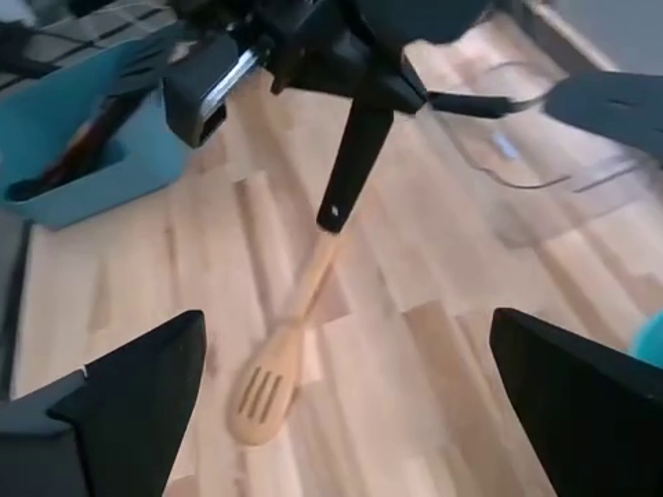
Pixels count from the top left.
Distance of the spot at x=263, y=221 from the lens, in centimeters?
53.0 cm.
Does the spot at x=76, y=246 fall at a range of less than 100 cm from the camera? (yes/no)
Yes.
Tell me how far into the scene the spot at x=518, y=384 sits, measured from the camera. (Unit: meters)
0.097 m.
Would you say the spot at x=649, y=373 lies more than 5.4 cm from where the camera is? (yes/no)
Yes.
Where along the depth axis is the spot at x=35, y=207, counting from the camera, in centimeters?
56.4 cm.
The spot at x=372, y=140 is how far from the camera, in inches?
10.9 in.
